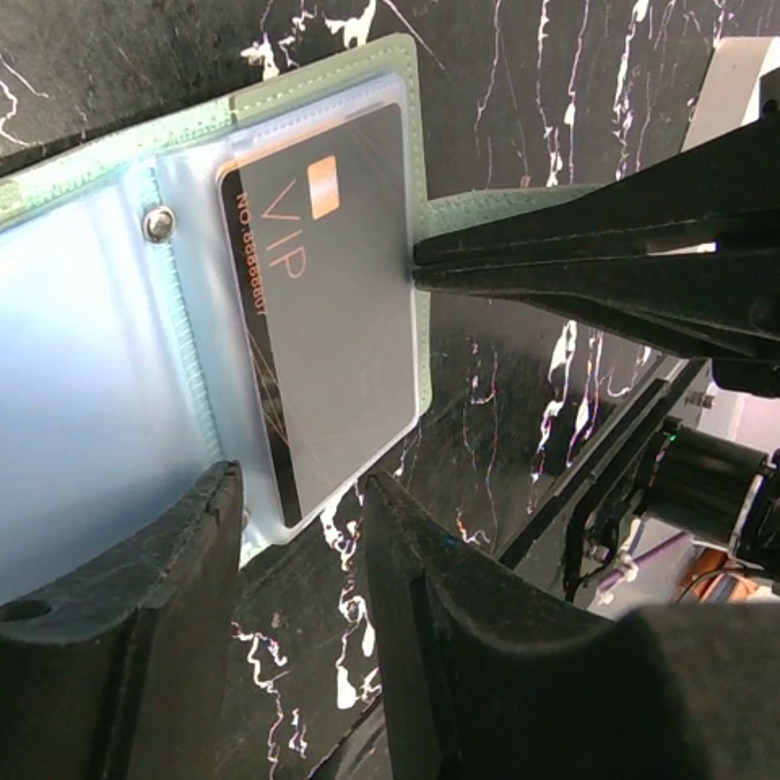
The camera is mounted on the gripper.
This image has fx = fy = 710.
Q1. if the hand moves 0.9 in straight ahead, does it still fall short of the black credit card @ (316, 202)
[A] Yes
[B] No
A1. [A]

Q2. is it lined up with the black credit card @ (316, 202) within 1 in or not
[A] No
[B] Yes
A2. [A]

